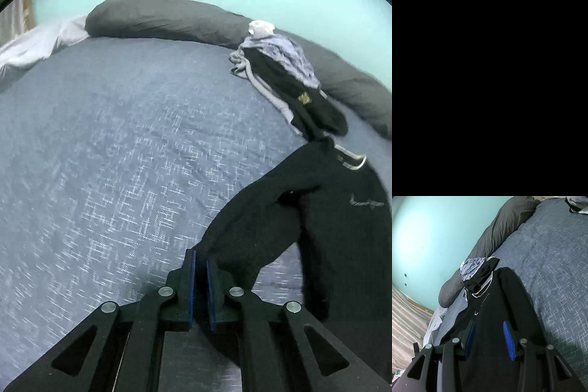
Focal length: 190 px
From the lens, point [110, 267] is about 15.4 centimeters away.
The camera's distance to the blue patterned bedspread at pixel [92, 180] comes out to 19.5 centimeters.
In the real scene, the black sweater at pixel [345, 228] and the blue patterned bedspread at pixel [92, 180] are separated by 36.1 centimeters, point to point.
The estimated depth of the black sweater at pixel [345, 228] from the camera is 21.4 centimeters.
